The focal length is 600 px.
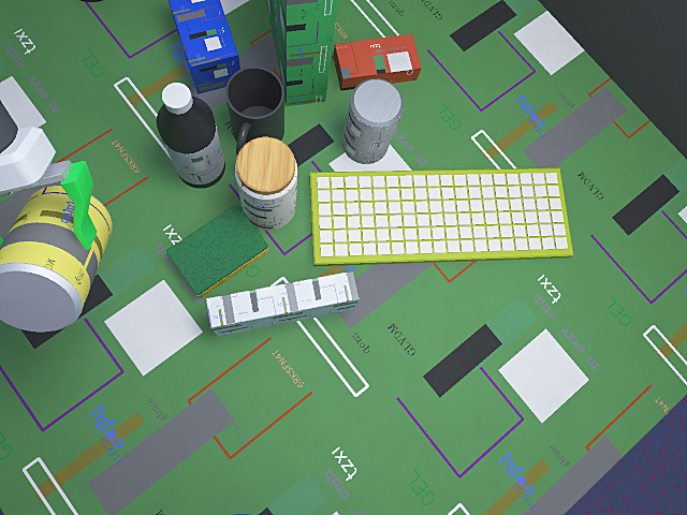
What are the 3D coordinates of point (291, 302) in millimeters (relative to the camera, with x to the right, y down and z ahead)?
(-61, 52, 695)

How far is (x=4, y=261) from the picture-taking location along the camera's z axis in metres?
0.440

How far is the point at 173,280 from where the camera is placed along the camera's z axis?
77.4cm

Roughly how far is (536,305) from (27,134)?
2.097 ft

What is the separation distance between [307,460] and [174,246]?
0.316 metres

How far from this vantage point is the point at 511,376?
78.4 centimetres

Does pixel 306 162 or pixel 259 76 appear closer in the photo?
pixel 259 76

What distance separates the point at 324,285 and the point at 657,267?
1.593ft

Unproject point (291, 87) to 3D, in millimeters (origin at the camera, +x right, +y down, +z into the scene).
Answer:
(-70, -228, 801)

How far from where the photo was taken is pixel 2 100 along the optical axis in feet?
2.666

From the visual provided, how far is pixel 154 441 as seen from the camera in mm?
724

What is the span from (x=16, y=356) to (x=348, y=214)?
451 millimetres

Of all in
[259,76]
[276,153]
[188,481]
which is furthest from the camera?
[259,76]

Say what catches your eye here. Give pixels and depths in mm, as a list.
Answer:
- mug (256, 101): 828 mm
- bottle (190, 136): 671 mm
- can (48, 262): 447 mm
- keyboard (438, 216): 812 mm

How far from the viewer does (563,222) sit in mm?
829

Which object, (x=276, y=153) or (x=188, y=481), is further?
(x=188, y=481)

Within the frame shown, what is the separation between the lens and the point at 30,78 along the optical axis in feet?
2.703

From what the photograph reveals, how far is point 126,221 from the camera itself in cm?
78.7
